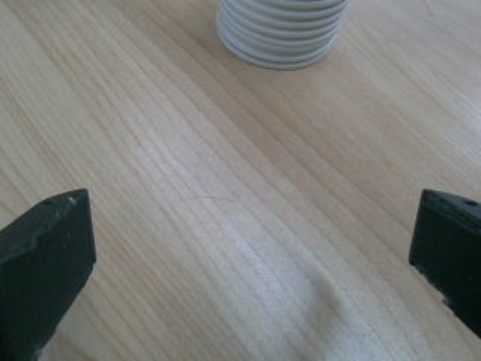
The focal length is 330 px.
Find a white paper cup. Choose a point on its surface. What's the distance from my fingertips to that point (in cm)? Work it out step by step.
Where the fingertips would meet: pixel (247, 199), depth ~ 11.2 cm
White paper cup: pixel (278, 33), depth ~ 16.6 cm
Ahead = object depth - fingertip depth = 16.6 - 11.2 = 5.4 cm
Right of the fingertips ~ 2.0 cm
Down from the fingertips ~ -8.1 cm
Distance = sqrt(ahead**2 + right**2 + down**2) = sqrt(5.4**2 + 2.0**2 + (-8.1)**2) = 9.9 cm
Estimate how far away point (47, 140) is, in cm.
15.1
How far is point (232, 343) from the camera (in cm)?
11.5
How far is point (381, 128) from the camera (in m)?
0.169
